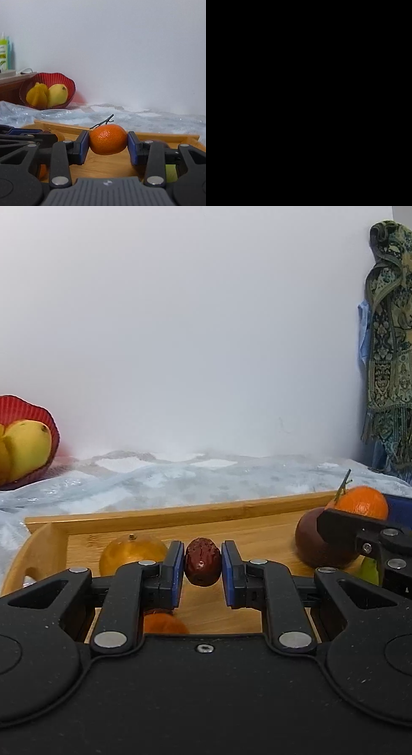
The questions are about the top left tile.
Query: Quick one: depth of the tangerine seen at [107, 140]?
Result: 12.9 cm.
Query: how wide the tangerine seen at [107, 140] is?
Result: 3.3 cm.
